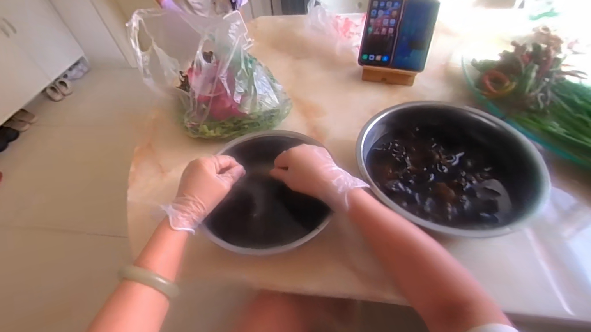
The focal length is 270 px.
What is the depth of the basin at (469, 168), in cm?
43.6
